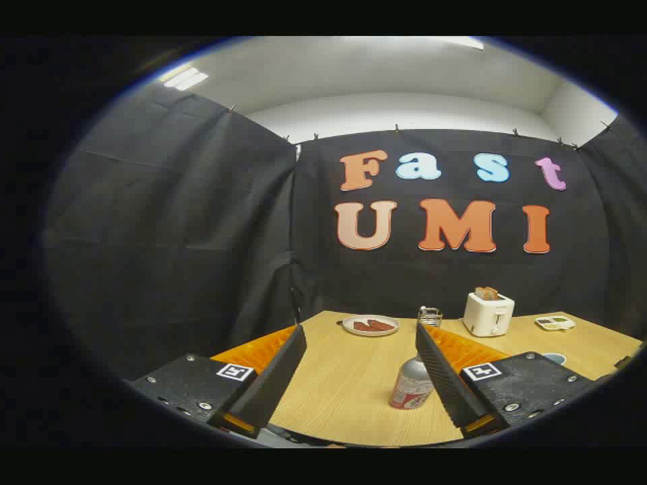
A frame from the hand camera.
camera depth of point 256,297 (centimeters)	99.8
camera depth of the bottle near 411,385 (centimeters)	24.5
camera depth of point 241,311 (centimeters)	96.9
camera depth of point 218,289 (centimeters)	86.0
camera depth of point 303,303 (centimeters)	107.2
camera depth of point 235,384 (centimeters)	6.5
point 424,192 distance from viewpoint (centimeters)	86.4
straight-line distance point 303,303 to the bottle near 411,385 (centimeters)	86.4
